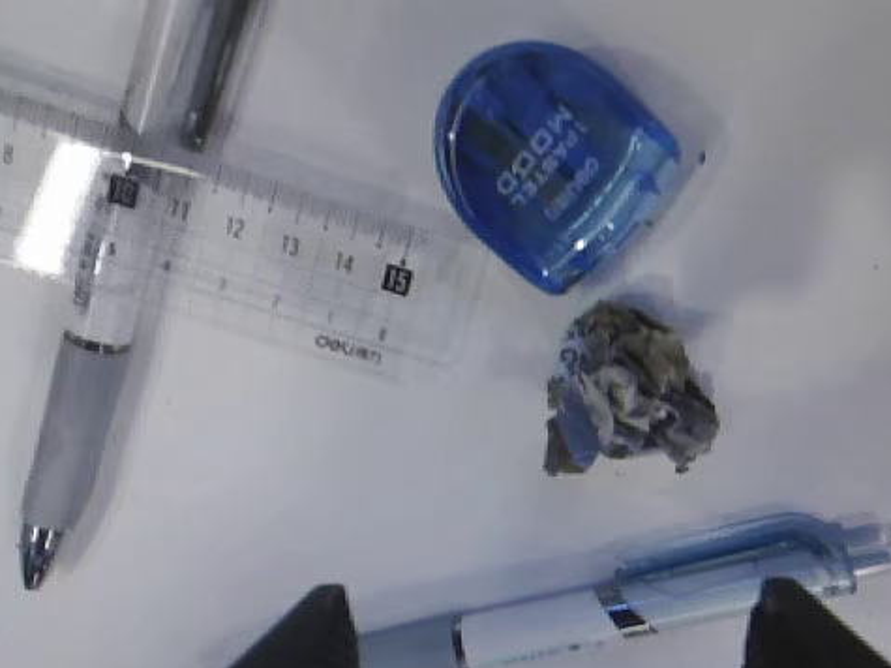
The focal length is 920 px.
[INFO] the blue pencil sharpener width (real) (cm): 4.1
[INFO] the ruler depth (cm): 17.2
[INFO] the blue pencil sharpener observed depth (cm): 16.0
